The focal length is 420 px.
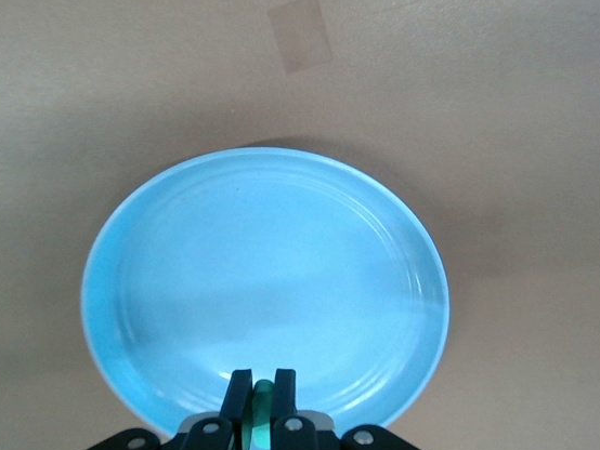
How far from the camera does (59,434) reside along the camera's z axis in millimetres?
282

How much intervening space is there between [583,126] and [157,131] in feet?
0.713

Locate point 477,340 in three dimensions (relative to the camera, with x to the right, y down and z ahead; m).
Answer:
(0.110, 0.072, 0.262)

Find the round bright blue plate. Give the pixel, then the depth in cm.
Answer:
(264,253), 23.3 cm

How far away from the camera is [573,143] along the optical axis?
22.0 centimetres

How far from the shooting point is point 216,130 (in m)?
0.214

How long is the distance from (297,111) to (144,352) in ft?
0.545

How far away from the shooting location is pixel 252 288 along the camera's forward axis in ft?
0.788

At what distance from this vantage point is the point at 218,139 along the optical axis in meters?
0.215

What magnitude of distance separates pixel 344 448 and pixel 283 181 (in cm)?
13.6

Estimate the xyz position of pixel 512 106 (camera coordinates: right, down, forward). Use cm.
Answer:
(10.7, -5.9, 21.3)

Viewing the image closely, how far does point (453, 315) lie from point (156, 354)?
0.182 m

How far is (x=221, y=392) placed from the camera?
10.35 inches

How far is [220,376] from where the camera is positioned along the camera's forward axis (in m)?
0.261

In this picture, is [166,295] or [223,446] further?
[166,295]

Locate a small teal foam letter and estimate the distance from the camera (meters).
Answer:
(260, 405), 0.147 meters

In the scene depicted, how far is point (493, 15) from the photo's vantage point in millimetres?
199

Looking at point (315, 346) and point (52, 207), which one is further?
point (315, 346)

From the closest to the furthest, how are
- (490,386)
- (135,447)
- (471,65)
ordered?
(135,447) < (471,65) < (490,386)
